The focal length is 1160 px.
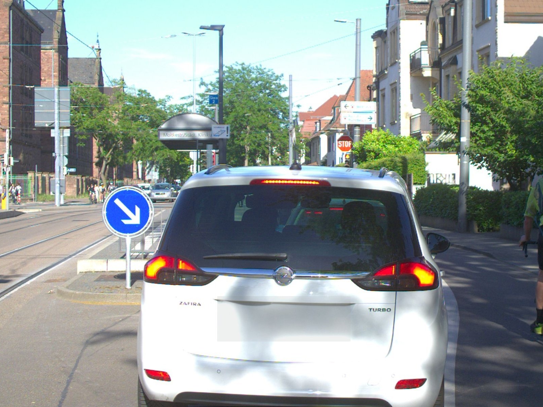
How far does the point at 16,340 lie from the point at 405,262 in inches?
236

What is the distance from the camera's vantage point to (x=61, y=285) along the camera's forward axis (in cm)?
1700

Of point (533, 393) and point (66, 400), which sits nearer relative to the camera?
point (66, 400)

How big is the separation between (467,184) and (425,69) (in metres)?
26.8

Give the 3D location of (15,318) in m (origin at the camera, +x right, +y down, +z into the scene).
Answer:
(-2.87, 1.28, 13.04)

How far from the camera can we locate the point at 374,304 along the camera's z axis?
20.3 feet

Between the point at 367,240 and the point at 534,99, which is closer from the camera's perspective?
the point at 367,240

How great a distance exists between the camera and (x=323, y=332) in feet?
20.5

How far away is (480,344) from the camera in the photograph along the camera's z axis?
11.5 meters

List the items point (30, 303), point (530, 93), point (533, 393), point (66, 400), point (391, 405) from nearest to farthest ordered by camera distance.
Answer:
point (391, 405), point (66, 400), point (533, 393), point (30, 303), point (530, 93)

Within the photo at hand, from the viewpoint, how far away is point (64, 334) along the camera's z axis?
11647mm

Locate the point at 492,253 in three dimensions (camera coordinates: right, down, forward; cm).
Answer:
(498, 113, 2623)

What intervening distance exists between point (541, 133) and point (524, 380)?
21.2 meters

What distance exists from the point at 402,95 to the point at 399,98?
106cm

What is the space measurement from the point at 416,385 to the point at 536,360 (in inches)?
192

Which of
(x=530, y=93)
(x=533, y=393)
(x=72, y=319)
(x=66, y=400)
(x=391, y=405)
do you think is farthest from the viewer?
(x=530, y=93)

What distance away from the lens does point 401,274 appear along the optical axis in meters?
6.24

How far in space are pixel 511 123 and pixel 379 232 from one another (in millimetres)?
27812

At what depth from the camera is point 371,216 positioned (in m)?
6.31

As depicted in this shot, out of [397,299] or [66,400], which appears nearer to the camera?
[397,299]

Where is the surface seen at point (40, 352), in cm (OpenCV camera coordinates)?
(-208, 133, 1047)

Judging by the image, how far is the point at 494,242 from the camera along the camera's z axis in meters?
29.1

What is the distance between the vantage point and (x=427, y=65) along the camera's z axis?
2565 inches
